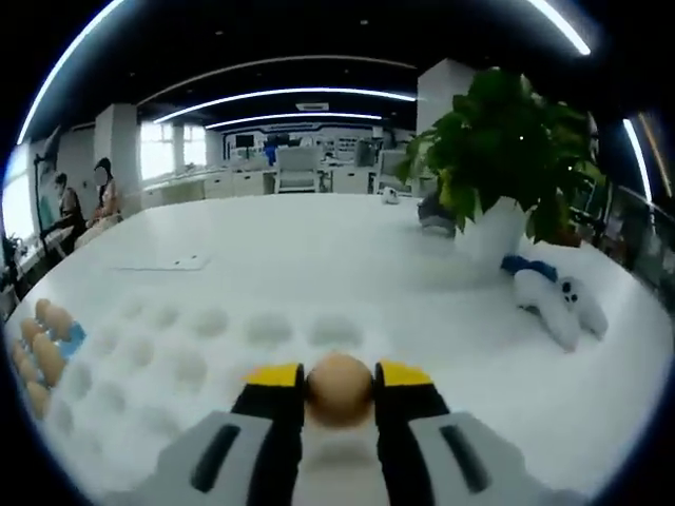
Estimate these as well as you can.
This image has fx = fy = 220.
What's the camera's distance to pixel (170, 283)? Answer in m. 0.254 metres
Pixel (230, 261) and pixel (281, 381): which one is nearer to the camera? Pixel (281, 381)
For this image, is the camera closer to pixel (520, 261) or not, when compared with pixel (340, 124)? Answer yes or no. Yes
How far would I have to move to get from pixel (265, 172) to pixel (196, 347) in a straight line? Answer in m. 2.416 metres
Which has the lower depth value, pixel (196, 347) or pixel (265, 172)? Pixel (196, 347)
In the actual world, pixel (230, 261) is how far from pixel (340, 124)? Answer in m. 6.849 metres
